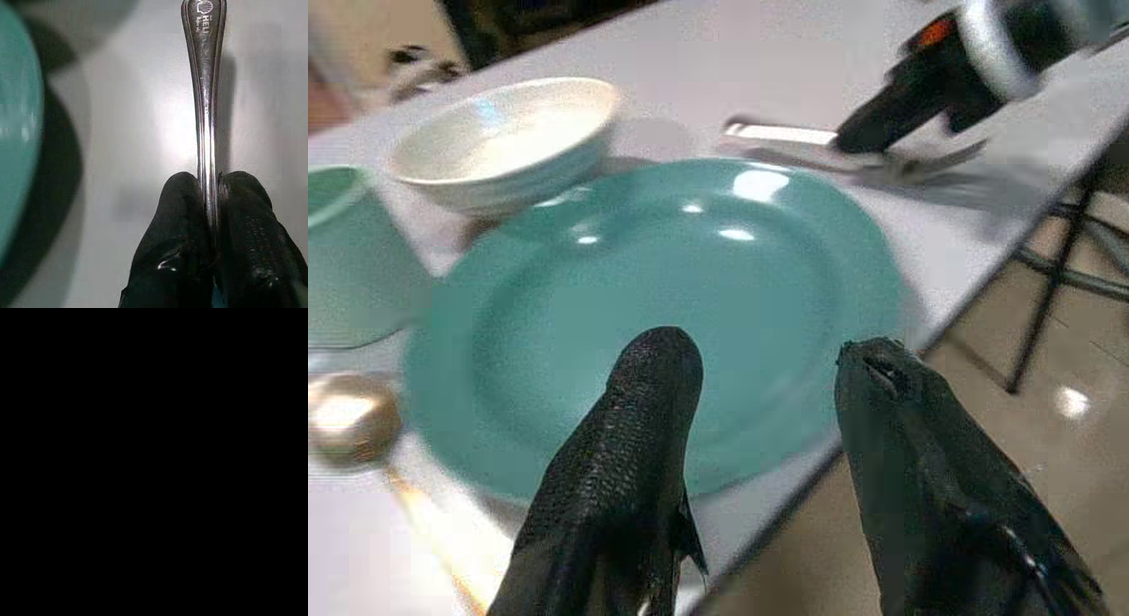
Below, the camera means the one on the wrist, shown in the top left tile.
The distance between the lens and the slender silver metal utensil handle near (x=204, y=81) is 10.7 cm.
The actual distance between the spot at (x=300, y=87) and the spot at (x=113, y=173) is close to 9.2 cm.
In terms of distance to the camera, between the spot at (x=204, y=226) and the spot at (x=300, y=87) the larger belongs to the spot at (x=300, y=87).
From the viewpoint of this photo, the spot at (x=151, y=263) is 6.3 cm away.
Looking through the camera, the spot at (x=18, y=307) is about 12.3 cm away.
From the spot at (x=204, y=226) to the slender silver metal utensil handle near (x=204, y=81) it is 5.5 cm.
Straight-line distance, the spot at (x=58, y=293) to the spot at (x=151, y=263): 7.4 cm.
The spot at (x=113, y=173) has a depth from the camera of 13.4 cm.
